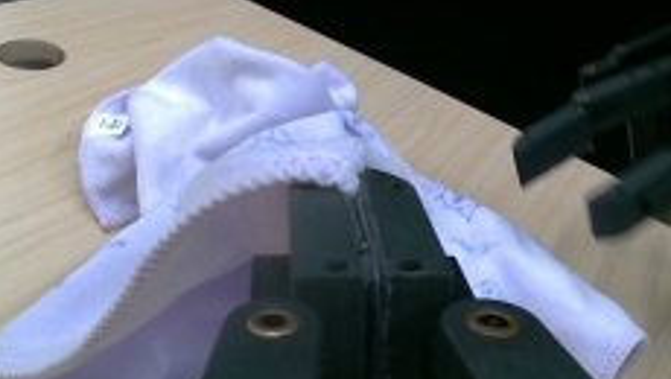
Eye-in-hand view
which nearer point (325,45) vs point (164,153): Point (164,153).
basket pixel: No basket in view.
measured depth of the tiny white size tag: 14 in.
